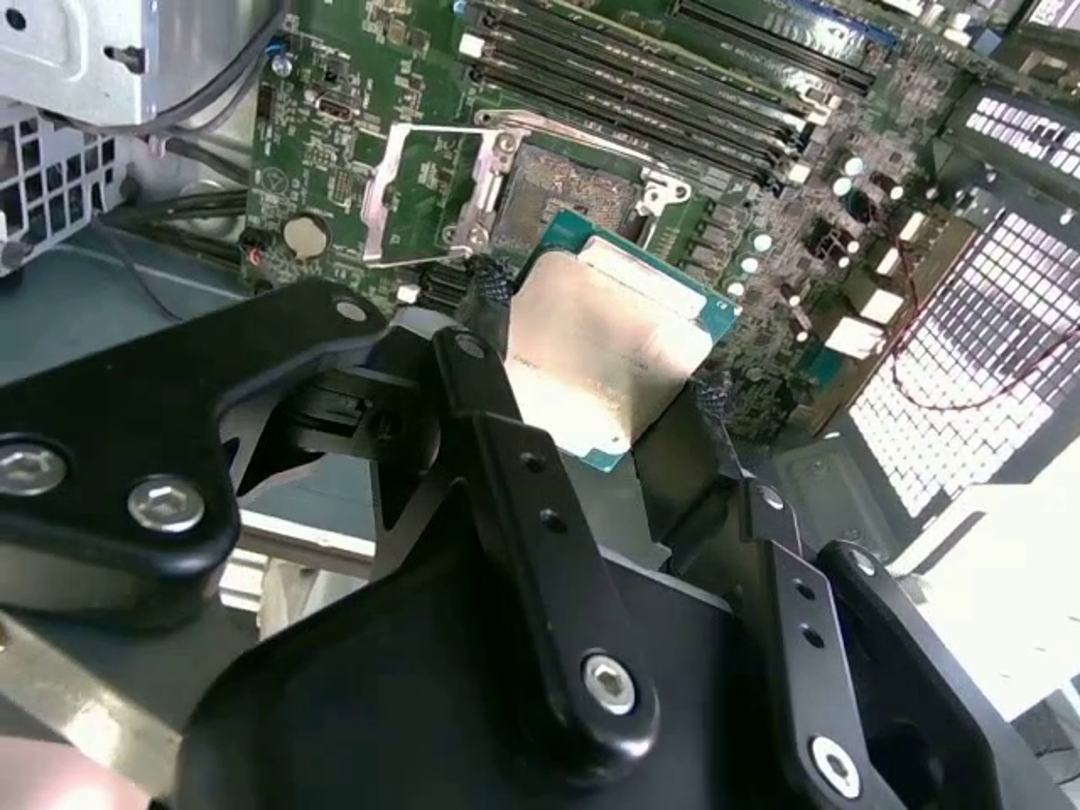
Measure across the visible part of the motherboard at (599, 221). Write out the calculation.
True span ≈ 32.2 cm
Edge pixels: (247, 221), (944, 221)
Apparent span = 944 - 247 = 697 px
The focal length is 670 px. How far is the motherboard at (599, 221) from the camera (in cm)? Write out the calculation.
Depth = focal length × true span / apparent span = 670 × 32.2 / 697 = 31.0 cm
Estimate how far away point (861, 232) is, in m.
0.314
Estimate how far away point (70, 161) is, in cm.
27.6
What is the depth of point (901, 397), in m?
0.298
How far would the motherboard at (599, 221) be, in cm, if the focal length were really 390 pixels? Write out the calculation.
Depth = focal length × true span / apparent span = 390 × 32.2 / 697 = 18.0 cm
